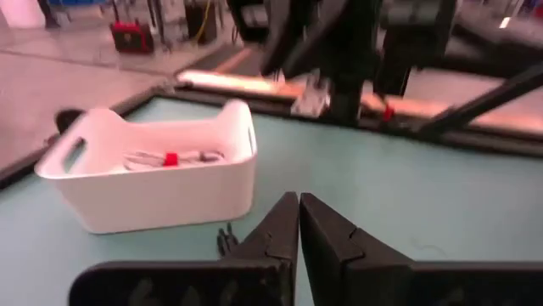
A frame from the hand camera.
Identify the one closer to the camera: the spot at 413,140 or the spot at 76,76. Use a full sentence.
In the comparison between the spot at 413,140 and the spot at 76,76, the closer to the camera is the spot at 413,140.

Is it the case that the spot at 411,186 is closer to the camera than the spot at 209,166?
No.

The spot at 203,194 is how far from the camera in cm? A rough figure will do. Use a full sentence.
The camera sees the spot at 203,194 at a depth of 26 centimetres.

